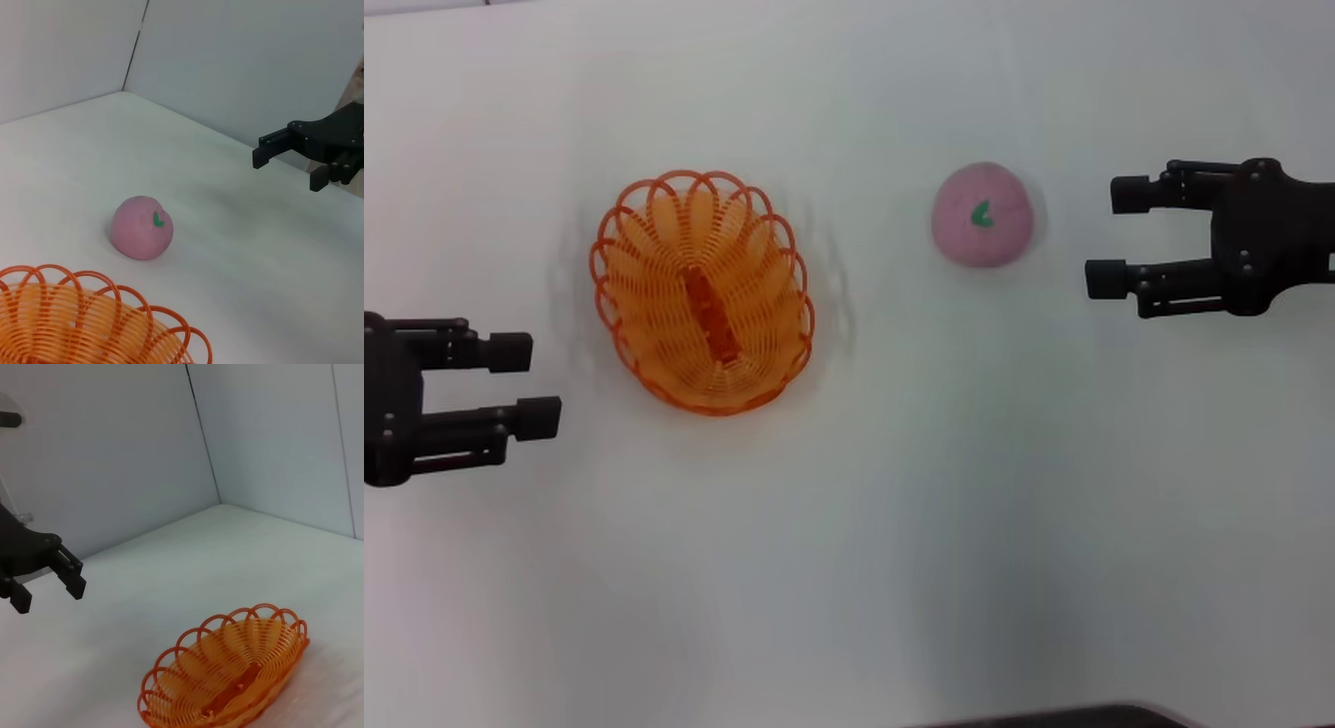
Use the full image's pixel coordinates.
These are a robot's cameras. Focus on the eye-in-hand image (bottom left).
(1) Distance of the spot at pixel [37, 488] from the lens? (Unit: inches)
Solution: roughly 35.1 in
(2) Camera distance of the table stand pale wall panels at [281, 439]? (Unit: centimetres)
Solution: roughly 75.3 cm
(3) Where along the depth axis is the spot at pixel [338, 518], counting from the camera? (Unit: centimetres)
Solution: roughly 69.7 cm
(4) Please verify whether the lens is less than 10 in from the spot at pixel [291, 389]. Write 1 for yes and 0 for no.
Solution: 0
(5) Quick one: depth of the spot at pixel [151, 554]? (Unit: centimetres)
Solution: roughly 86.8 cm
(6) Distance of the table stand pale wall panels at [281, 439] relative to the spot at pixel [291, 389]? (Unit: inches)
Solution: roughly 3.6 in
